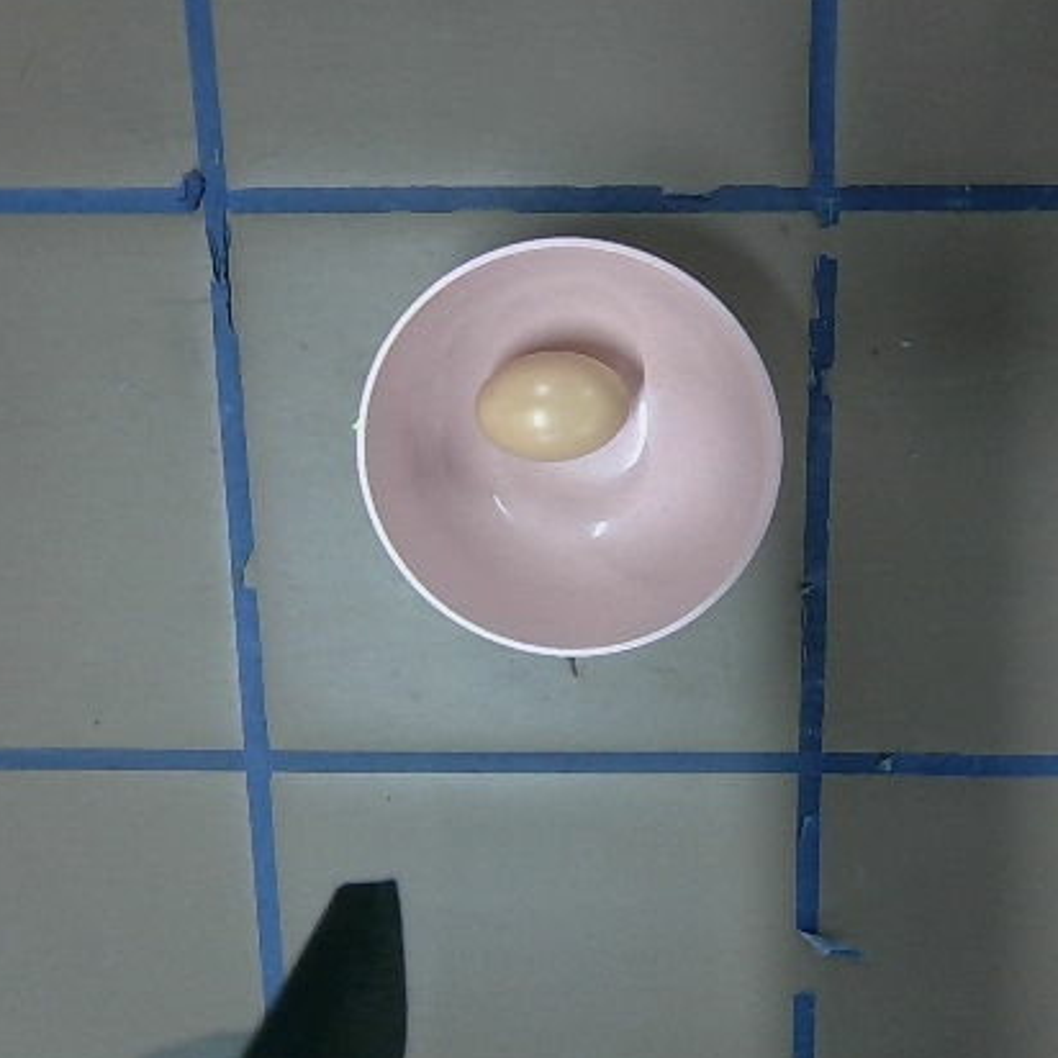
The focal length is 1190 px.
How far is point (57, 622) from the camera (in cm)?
50.6
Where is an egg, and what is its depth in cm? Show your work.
Position in the image: (550, 407)
Opposite edges: (478, 405), (630, 405)
Size in pixels = 630 - 478 = 152 px
Actual size ≈ 5.7 cm
Depth = focal length × actual size / size in pixels = 1190 × 5.7 / 152 = 44.6 cm
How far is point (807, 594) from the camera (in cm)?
49.9
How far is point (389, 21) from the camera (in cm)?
45.2
